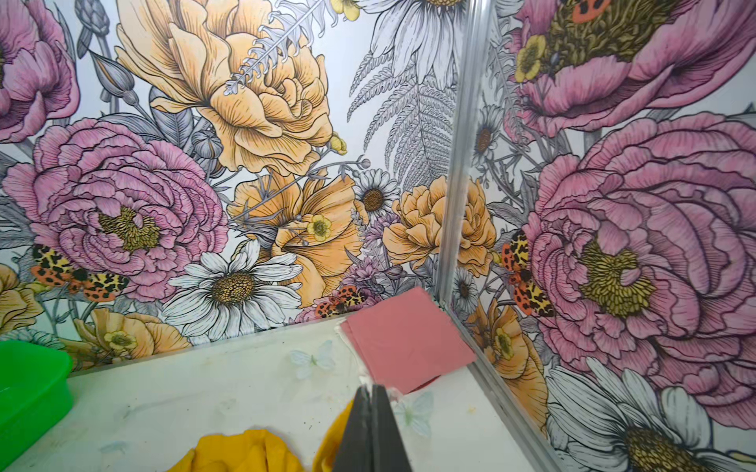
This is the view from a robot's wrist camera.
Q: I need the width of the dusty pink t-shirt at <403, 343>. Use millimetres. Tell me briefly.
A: The estimated width of the dusty pink t-shirt at <403, 343> is 232mm.
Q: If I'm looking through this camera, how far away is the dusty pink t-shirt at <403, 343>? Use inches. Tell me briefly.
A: The dusty pink t-shirt at <403, 343> has a depth from the camera of 23.3in.
